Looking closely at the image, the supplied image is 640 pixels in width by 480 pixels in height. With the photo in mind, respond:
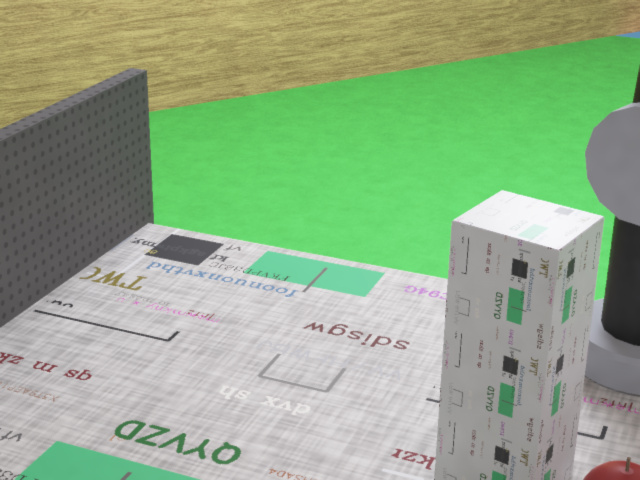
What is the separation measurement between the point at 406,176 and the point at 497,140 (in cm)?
46.6

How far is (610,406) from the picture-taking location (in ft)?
3.084

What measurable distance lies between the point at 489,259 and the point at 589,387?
0.271m

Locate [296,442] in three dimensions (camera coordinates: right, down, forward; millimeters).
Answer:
(-18, 156, 886)

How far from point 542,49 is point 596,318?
395.3 cm

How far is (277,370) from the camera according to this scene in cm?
98.5

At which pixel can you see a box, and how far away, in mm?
(516, 339), 756 mm

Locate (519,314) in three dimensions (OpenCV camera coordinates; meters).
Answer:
(0.130, 0.049, 0.748)

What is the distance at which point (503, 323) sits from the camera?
2.488 feet

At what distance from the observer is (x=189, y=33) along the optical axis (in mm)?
3924

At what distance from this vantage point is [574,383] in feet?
2.634

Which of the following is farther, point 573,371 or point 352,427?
point 352,427

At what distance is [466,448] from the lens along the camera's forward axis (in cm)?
81.2

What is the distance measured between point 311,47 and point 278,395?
3.368 m

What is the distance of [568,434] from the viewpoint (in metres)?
0.821

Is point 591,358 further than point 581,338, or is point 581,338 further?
point 591,358

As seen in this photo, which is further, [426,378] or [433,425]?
[426,378]

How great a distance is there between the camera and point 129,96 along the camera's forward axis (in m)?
1.188
